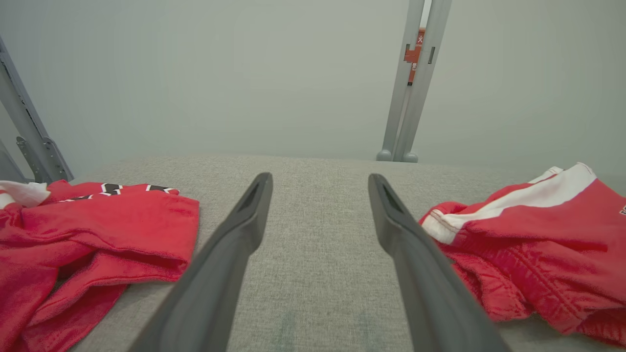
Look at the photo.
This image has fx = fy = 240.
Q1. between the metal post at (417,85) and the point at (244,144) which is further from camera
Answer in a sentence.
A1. The point at (244,144) is deeper.

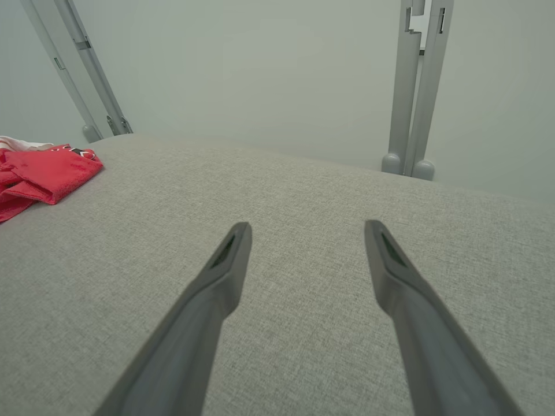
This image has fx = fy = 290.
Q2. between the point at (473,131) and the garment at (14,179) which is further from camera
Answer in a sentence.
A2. The point at (473,131) is deeper.

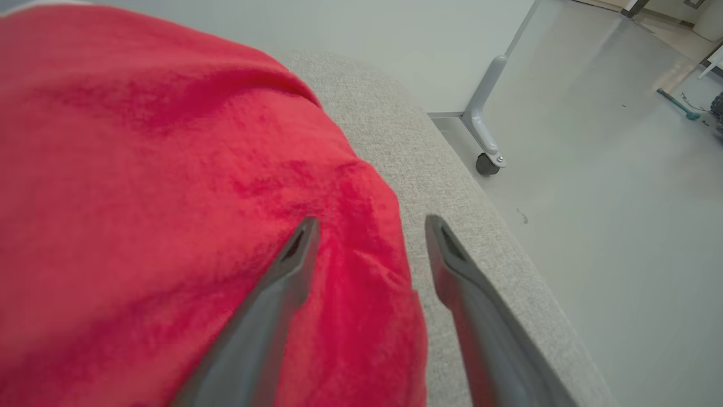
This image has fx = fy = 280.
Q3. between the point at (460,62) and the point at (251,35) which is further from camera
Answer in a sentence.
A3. The point at (460,62) is deeper.

